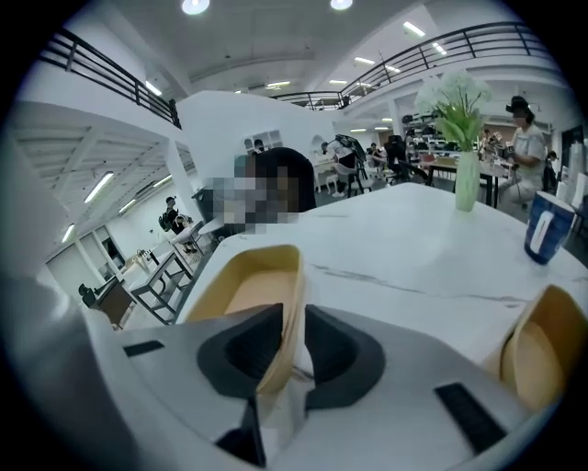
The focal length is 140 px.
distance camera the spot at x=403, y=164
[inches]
roughly 59.0 inches
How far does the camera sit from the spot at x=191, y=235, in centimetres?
roughly 210.6 centimetres
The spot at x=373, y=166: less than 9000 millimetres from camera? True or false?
true
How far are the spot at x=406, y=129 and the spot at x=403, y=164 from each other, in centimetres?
roughly 285.1 centimetres
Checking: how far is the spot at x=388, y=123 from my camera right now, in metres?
roughly 3.107 metres
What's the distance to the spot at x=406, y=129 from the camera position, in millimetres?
roughly 2667 millimetres
